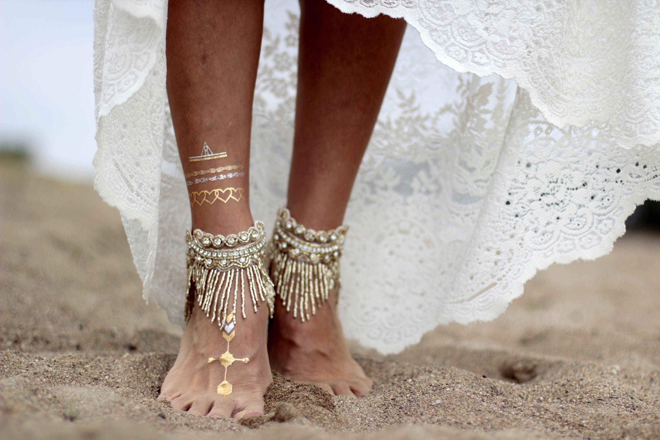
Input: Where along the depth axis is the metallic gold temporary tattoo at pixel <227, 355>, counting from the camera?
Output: Maybe 611 mm.
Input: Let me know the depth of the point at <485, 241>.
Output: It's about 706 mm away.
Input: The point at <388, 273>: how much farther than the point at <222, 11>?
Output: Just about 270 mm.
